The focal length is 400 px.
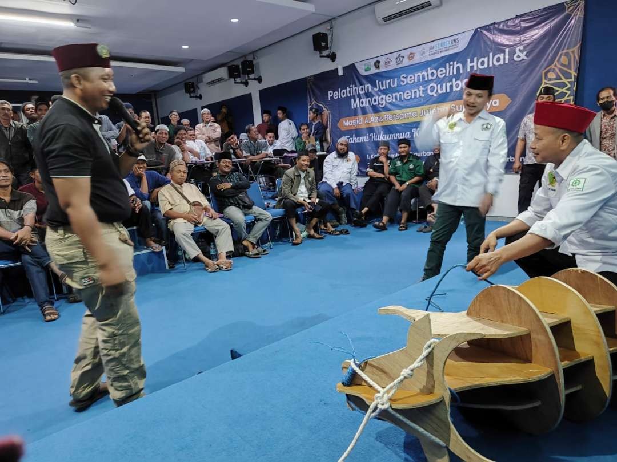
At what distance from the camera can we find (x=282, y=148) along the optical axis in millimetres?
8992

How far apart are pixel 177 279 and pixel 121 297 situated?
2.80 meters

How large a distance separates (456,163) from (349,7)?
18.4ft

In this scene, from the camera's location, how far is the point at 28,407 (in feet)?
6.75

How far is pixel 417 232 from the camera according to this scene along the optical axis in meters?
5.65

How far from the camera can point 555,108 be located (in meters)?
1.50

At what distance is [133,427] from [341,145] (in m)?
5.80

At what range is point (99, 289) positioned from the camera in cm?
156

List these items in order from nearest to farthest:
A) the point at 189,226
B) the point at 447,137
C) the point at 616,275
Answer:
1. the point at 616,275
2. the point at 447,137
3. the point at 189,226

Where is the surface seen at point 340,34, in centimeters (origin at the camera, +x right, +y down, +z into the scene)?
(62, -382, 781)

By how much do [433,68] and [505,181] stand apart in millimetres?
2153

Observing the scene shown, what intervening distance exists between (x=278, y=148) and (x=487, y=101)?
6592 millimetres

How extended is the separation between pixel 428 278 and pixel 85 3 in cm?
642

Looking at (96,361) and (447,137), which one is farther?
(447,137)

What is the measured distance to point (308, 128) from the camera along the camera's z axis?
8617mm

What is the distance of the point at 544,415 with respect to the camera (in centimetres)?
101

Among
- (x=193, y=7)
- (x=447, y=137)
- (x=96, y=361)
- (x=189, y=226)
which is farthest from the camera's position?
(x=193, y=7)

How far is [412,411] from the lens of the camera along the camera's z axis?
90 centimetres

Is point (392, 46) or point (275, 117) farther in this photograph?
point (275, 117)

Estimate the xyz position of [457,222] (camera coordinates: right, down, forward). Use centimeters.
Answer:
(112, -7, 303)

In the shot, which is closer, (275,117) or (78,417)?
(78,417)

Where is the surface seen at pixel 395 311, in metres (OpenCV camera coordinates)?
(0.26, 0.24, 1.19)

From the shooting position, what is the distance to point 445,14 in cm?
619
